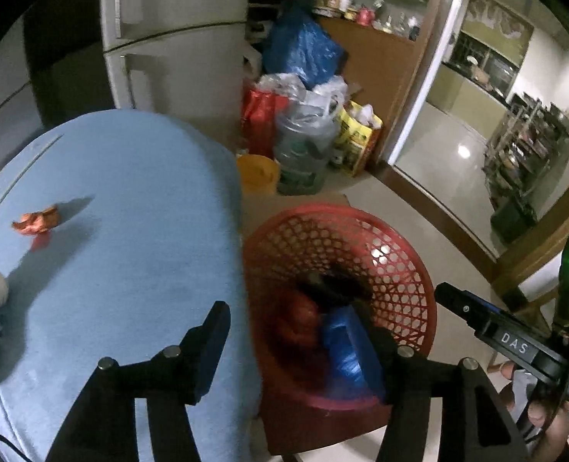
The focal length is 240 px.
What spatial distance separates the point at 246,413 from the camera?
12.8cm

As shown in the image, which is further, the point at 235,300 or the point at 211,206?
the point at 211,206

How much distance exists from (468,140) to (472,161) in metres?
0.691

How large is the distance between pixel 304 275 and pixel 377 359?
273mm

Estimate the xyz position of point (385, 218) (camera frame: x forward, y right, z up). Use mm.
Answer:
(1101, 503, 65)

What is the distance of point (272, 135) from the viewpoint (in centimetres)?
96.9

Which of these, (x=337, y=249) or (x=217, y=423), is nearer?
(x=217, y=423)

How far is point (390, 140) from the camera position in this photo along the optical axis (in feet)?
3.806

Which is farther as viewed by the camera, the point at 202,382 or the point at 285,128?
the point at 285,128

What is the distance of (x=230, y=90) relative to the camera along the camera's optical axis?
83.4 cm

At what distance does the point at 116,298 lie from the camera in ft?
0.511

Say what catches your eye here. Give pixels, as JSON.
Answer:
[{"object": "orange wrapper", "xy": [37, 222]}, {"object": "round red mesh basket", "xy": [395, 251]}]

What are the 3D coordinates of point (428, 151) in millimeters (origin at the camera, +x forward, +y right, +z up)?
(1675, 1231, 701)

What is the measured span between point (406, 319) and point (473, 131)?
11.901 feet

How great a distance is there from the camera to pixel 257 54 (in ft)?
3.209

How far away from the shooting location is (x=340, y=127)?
0.928 m

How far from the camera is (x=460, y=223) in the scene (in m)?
1.191

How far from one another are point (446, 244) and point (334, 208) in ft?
3.661
